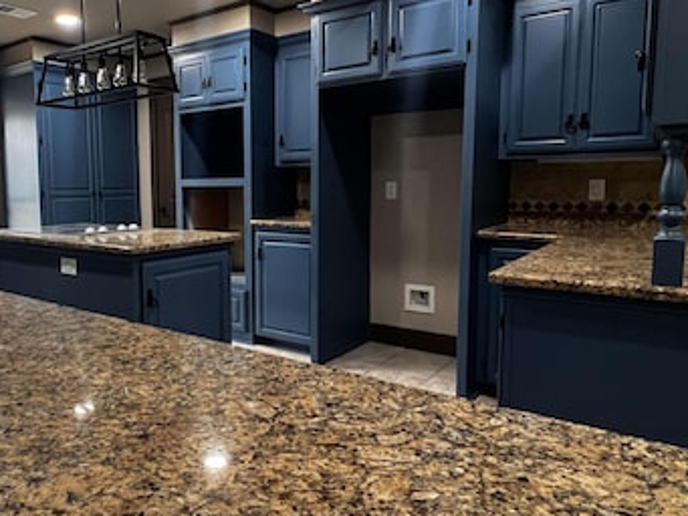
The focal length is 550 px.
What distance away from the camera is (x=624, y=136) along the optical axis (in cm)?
300

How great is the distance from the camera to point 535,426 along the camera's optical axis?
69cm

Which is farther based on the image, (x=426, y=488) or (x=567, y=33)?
(x=567, y=33)

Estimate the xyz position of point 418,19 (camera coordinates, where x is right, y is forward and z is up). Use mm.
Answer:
(367, 3004, 1268)

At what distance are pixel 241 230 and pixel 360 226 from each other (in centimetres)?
128

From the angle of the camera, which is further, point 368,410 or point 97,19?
point 97,19

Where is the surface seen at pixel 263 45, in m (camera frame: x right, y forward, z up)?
(-0.62, 3.99, 1.57)

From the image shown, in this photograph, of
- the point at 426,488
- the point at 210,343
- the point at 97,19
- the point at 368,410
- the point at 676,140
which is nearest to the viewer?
the point at 426,488

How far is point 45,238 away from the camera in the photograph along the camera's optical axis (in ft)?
9.41

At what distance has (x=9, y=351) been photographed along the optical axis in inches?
32.0

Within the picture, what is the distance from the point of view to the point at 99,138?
4889 millimetres

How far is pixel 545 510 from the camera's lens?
0.51 m

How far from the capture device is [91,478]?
0.49 metres

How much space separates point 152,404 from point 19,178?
16.1 feet

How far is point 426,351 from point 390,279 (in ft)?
1.83

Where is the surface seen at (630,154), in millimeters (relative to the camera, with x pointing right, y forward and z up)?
(1413, 3103, 536)

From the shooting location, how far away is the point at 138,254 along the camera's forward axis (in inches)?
101

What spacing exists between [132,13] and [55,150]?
56.4 inches

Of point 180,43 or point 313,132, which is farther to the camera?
point 180,43

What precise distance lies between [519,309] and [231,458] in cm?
157

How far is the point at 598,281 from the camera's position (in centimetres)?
180

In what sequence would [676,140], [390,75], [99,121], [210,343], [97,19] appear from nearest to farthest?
[210,343], [676,140], [390,75], [97,19], [99,121]

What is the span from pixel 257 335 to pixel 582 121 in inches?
96.3
